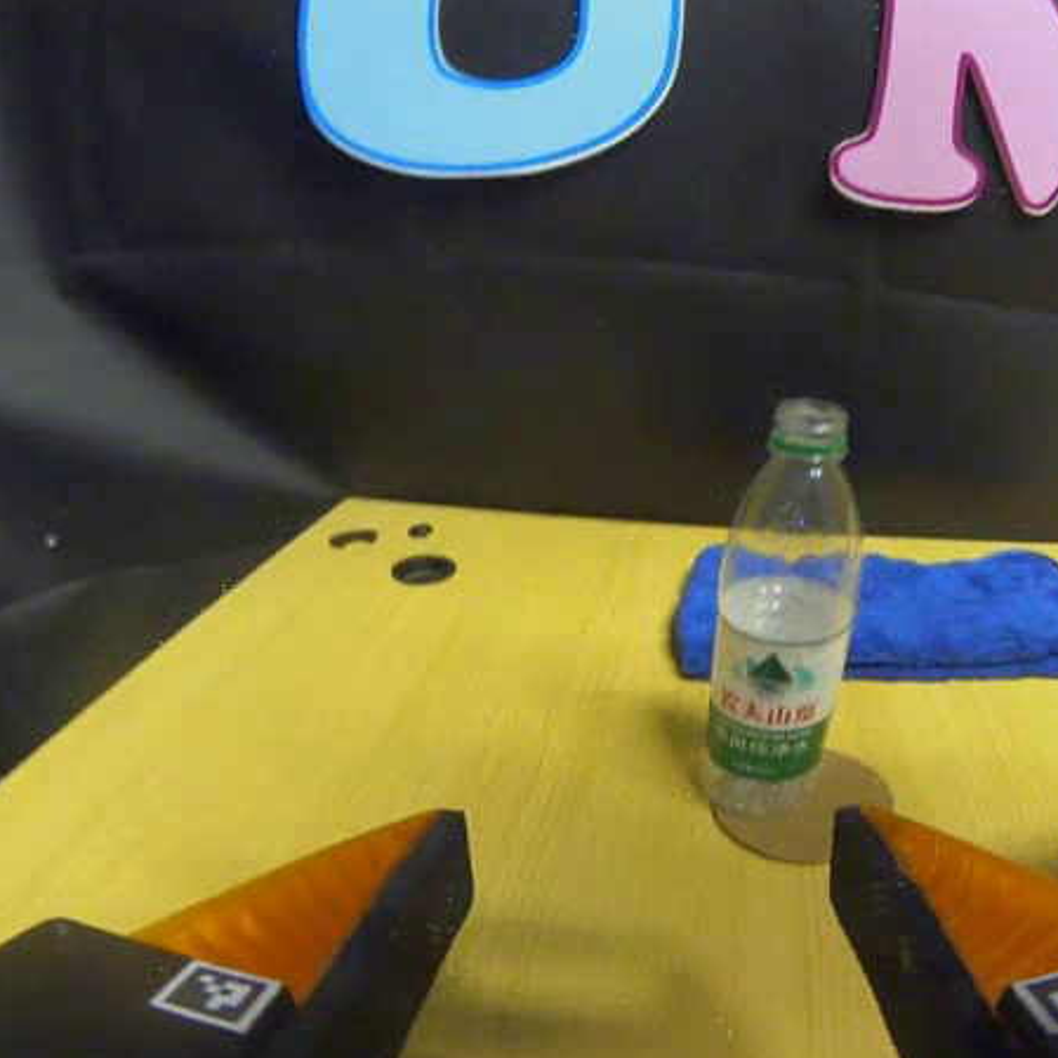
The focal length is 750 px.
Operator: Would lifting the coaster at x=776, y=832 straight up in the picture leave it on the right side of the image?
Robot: yes
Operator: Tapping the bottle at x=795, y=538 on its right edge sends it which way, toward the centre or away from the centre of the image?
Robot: toward the centre
